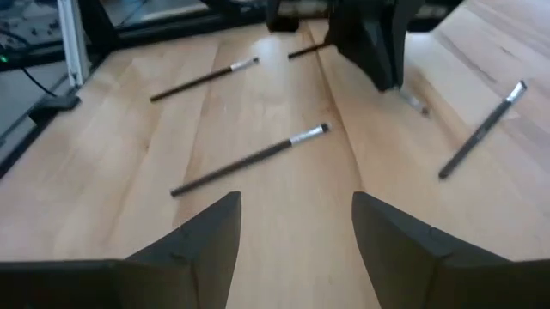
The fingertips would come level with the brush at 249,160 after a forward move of 119 millimeters.
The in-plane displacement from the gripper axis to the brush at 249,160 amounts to 30 millimeters to the left and 29 millimeters down.
